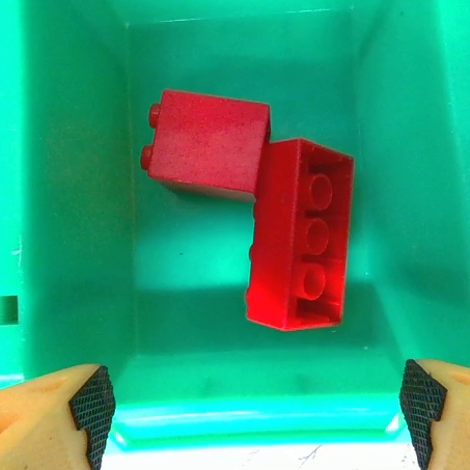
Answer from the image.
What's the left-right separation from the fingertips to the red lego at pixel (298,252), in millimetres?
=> 15 right
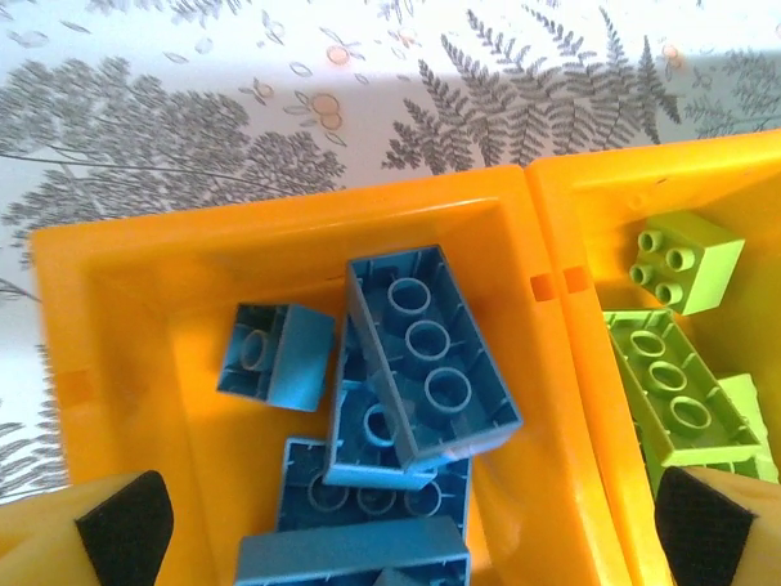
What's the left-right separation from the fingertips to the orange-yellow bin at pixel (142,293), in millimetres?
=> 77 left
